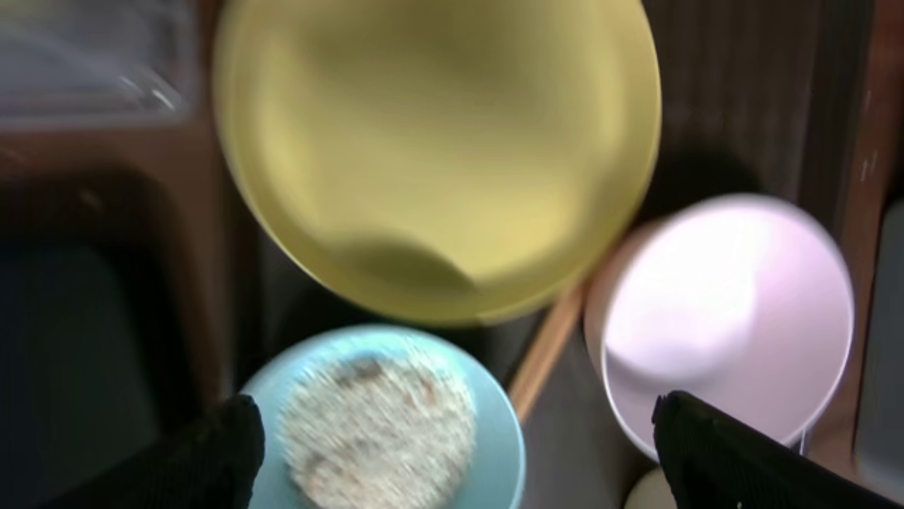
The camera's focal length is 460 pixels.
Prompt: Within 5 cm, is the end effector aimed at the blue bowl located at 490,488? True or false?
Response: False.

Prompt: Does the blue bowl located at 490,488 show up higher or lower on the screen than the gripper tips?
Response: Lower.

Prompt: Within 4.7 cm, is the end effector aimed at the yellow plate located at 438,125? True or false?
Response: True.

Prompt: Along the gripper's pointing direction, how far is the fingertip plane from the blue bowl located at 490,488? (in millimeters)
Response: 65 mm.

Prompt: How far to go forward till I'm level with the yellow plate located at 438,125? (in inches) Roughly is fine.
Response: 6 in.

